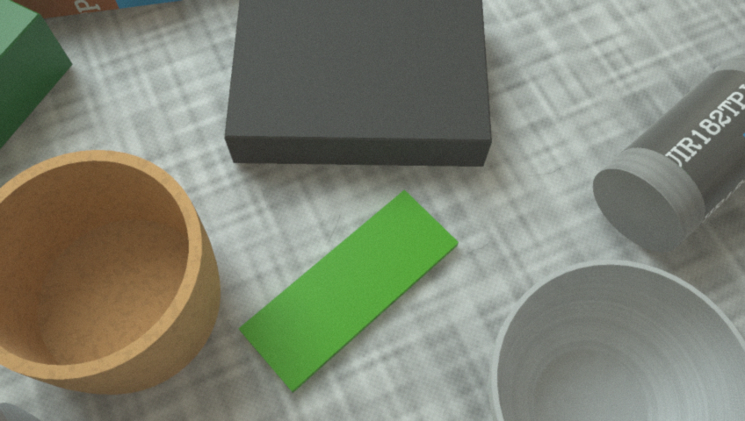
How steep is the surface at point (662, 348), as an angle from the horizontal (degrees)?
49

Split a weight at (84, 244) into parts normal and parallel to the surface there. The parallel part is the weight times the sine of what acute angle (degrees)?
0

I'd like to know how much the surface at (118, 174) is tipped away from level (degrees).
89

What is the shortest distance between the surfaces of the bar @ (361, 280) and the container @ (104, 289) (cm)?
1.0

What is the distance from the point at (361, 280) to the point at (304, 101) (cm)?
8.3

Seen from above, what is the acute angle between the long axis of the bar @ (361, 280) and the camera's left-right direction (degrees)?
43

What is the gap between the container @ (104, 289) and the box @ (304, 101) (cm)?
3.5

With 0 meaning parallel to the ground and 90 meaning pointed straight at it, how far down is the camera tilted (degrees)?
66

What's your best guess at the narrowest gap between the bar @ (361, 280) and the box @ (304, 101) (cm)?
1.4

